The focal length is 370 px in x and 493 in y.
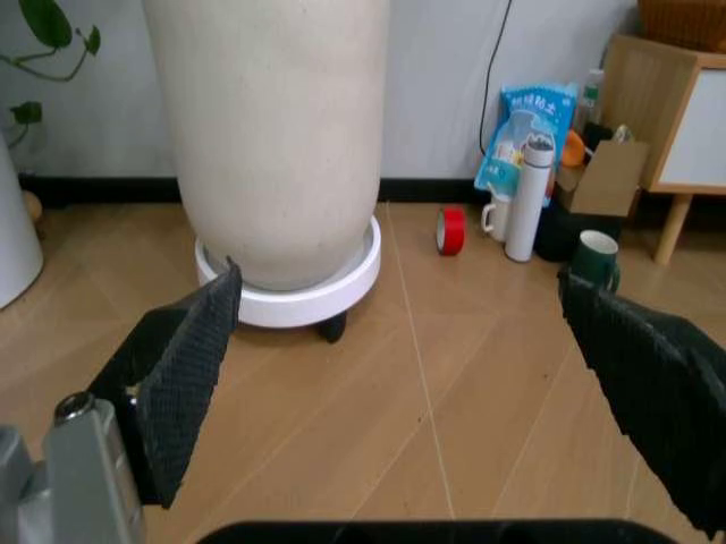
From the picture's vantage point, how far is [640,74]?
2.945 feet

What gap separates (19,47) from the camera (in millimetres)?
937

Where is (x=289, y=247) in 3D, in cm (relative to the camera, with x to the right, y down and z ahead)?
(-11.8, -3.3, 60.8)

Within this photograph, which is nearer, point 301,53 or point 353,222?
point 301,53

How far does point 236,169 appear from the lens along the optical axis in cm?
54.7

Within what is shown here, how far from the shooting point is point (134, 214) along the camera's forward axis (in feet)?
3.496

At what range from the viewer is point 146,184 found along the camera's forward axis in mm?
1093

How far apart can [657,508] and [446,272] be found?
1.702ft

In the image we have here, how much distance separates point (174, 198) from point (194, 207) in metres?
0.576

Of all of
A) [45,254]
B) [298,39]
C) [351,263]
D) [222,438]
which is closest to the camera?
[298,39]

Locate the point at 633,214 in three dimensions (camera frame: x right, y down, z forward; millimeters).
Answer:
(870, -143, 1155)

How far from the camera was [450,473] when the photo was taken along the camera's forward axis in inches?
21.95

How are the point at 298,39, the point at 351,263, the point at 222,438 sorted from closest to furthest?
the point at 298,39 < the point at 222,438 < the point at 351,263

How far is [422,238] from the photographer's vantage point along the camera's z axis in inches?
40.42

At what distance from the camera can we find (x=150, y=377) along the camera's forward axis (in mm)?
75

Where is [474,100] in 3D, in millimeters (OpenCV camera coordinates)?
(335, -384, 1071)

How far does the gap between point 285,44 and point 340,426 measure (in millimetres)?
442

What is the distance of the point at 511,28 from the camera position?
3.280ft

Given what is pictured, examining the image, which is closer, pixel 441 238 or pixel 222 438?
pixel 222 438

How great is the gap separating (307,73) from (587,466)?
617 millimetres

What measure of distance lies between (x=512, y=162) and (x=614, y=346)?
96.4 centimetres

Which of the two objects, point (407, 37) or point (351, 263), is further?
point (407, 37)

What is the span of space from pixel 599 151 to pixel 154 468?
3.292 ft
